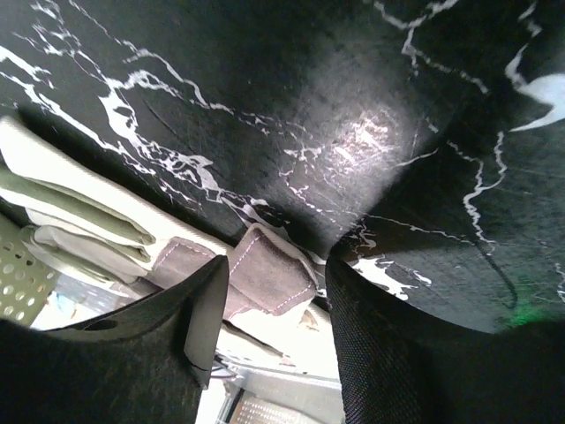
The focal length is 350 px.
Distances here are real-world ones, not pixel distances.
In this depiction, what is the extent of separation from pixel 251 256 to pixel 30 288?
325 mm

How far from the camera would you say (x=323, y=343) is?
0.229m

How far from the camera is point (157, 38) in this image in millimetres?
87

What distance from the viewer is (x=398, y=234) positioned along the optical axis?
0.383ft

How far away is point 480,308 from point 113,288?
35.0 cm

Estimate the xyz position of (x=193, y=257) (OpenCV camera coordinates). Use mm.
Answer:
(-48, 23, 188)

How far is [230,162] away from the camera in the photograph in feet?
0.391

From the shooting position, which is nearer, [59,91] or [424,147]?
[424,147]

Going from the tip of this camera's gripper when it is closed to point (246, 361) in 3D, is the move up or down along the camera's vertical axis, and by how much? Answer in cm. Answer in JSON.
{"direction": "down", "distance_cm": 18.9}

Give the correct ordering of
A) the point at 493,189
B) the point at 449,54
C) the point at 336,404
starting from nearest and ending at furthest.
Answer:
1. the point at 449,54
2. the point at 493,189
3. the point at 336,404

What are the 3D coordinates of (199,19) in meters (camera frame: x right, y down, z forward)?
(-0.019, -0.045, 0.079)

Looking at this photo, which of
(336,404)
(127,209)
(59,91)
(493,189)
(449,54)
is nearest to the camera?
(449,54)

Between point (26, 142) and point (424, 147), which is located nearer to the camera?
point (424, 147)

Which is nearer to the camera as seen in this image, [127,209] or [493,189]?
[493,189]

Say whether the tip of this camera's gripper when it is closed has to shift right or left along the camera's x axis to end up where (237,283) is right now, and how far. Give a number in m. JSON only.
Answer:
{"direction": "left", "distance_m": 0.021}

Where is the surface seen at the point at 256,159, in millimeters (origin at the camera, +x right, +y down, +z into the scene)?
(-9, -18, 112)

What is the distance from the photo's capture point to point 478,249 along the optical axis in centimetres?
10.7

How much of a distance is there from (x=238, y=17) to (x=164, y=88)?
37 millimetres

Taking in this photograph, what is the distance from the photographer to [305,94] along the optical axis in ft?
0.276

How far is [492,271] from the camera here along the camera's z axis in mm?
114

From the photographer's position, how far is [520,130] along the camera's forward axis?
7.1 centimetres

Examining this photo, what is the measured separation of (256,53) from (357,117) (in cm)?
2.8

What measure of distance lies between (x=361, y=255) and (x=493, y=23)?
0.093 metres

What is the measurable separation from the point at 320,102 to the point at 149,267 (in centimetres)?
18.1

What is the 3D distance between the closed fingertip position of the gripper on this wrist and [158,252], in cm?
8.6

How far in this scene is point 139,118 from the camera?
118mm

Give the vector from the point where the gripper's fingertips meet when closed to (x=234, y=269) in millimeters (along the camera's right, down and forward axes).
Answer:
(-21, 7, 19)
